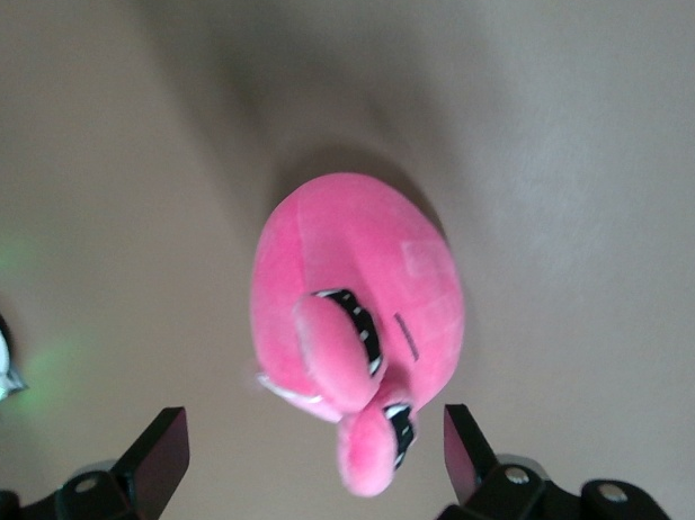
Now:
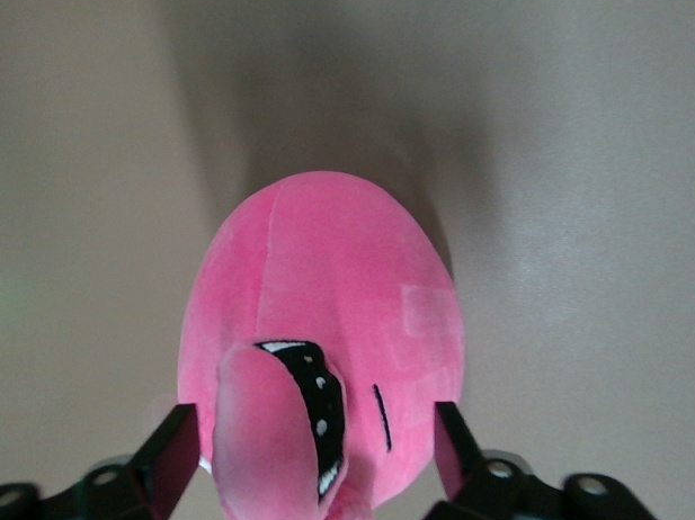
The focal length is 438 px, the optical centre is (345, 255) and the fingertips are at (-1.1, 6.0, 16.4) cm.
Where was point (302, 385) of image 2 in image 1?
[346, 311]
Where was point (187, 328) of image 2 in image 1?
[255, 307]
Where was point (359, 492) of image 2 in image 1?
[400, 384]
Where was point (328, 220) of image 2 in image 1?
[339, 208]
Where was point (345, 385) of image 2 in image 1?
[374, 315]
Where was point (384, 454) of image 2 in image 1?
[414, 361]
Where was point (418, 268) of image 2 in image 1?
[411, 229]
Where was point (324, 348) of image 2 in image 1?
[355, 293]
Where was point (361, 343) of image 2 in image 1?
[379, 287]
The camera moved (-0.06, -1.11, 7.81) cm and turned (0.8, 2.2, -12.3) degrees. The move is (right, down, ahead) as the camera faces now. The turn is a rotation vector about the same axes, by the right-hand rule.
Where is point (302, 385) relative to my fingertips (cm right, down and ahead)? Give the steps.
In image 1: (346, 311)
Lens distortion: small
Corrected for the turn = (346, 311) rotated by (-0.8, -2.2, 12.3) degrees = (317, 314)
Shift in y = 314 - 385 = -71 px
Pixels from centre = 314 - 255 = 59 px
Depth = (focal length × move down - pixels from centre × move ahead) / shift = (438 × (-1.11) - 59 × 7.81) / (-71) = (-486.18 - 460.79) / (-71) = -946.97 / (-71) = 13.3 cm
Right of the camera = (x - centre x) × depth / focal length = (302 - 345) × 13.3 / 438 = -1.3 cm
Down from the camera = (y - centre y) × depth / focal length = (385 - 255) × 13.3 / 438 = 3.9 cm
Offset = (right, down, depth) - fingertips = (-1.3, 3.9, 13.3) - (-1.1, 6.0, 16.4) = (-0.2, -2.1, -3.1) cm
Would closing now pinch that exact spot? no
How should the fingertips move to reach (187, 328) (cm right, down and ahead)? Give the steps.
In image 1: (255, 307)
Lens distortion: small
Corrected for the turn = (255, 307) rotated by (-0.8, -2.2, 12.3) degrees = (228, 291)
Shift in x = 228 - 187 = 41 px
Pixels from centre = 228 - 345 = -117 px
Depth = (focal length × move right - pixels from centre × move ahead) / shift = (438 × (-0.06) - (-117) × 7.81) / 41 = (-26.28 - (-913.77)) / 41 = 887.49 / 41 = 21.6 cm
Right of the camera = (x - centre x) × depth / focal length = (187 - 345) × 21.6 / 438 = -7.8 cm
Down from the camera = (y - centre y) × depth / focal length = (328 - 255) × 21.6 / 438 = 3.6 cm
Offset = (right, down, depth) - fingertips = (-7.8, 3.6, 21.6) - (-1.1, 6.0, 16.4) = (-6.7, -2.4, 5.2) cm
Would closing now pinch that exact spot? no
